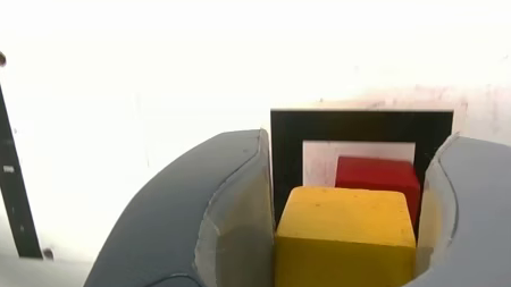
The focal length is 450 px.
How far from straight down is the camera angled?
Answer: 20 degrees
